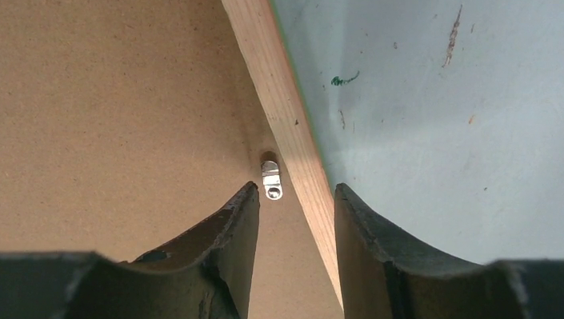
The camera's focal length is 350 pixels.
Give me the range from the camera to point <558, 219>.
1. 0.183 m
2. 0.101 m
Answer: 1
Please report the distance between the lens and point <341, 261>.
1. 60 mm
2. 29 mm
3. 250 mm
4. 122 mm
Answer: 4
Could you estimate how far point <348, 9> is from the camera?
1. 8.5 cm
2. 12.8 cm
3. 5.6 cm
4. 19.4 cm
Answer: 2
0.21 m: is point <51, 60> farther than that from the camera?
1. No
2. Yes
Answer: 1
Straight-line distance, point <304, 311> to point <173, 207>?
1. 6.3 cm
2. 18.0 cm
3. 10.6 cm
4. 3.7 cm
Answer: 3
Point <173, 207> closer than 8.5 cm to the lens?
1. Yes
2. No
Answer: 2
